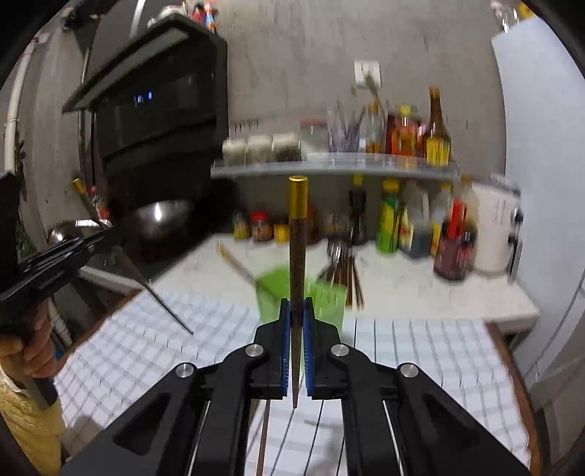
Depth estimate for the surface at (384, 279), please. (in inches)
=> 22.8 in
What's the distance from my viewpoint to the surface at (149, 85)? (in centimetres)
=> 63.9 cm
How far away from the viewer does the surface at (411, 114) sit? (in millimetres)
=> 511 mm
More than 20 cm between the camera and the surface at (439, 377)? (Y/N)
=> Y
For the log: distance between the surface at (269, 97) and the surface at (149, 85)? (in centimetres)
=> 59.0 cm
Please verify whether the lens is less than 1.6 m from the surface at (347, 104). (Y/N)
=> Y
